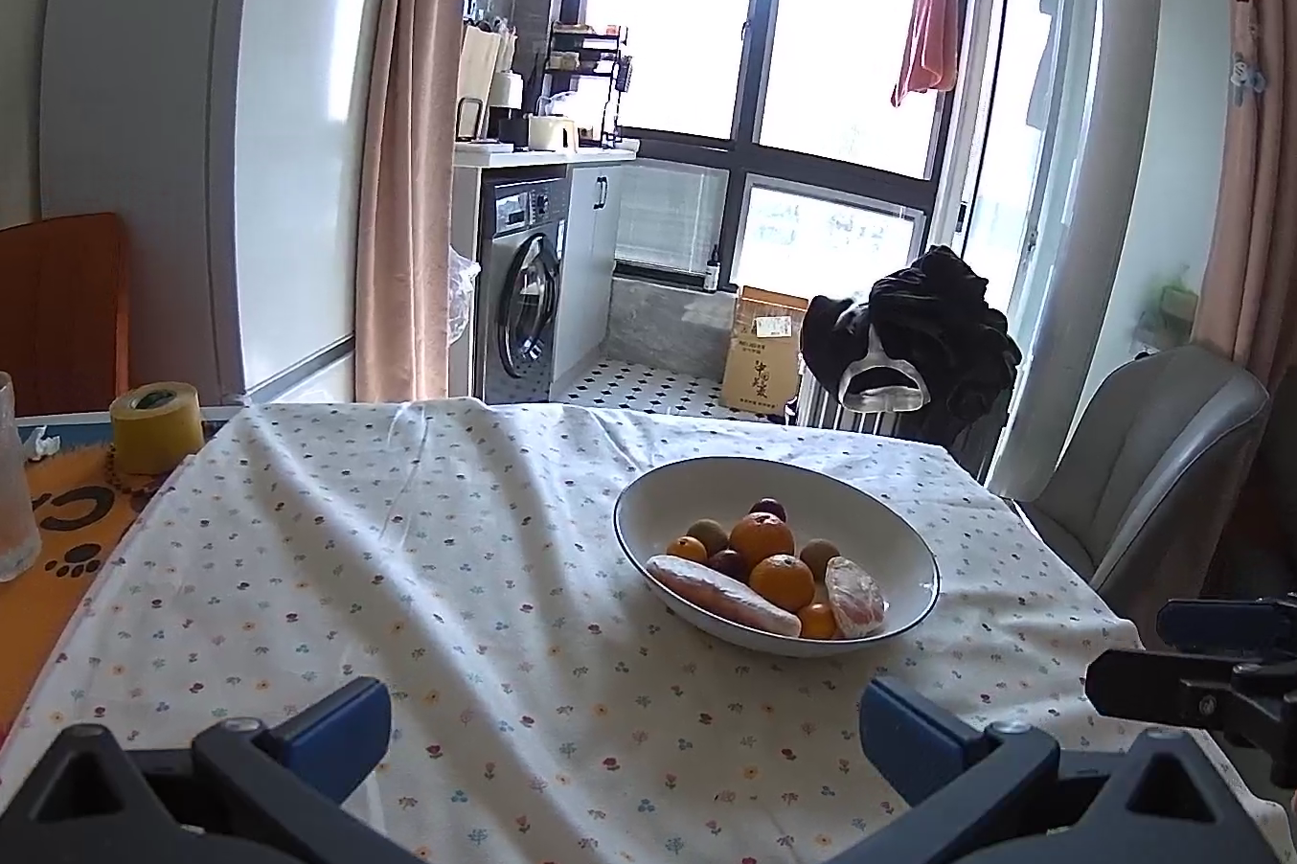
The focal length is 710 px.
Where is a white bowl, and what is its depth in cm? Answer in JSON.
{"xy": [675, 494], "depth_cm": 48.3}
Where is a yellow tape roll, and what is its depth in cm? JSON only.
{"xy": [154, 421], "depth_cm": 46.1}
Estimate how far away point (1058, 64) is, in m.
1.20
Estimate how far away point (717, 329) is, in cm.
293.1
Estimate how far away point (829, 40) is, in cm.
227.2
